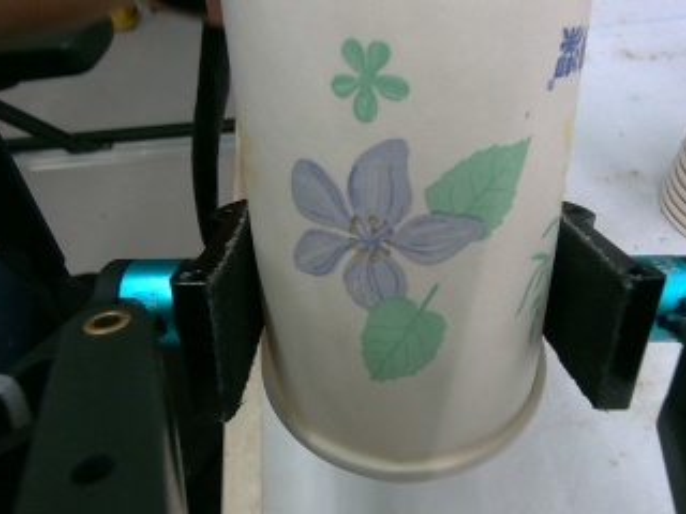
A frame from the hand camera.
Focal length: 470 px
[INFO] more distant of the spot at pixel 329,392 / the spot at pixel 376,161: the spot at pixel 329,392
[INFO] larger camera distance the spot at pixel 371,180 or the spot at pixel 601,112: the spot at pixel 601,112
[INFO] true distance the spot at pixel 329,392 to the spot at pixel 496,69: 6 cm
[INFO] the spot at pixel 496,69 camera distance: 6 cm
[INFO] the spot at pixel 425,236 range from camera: 7 cm
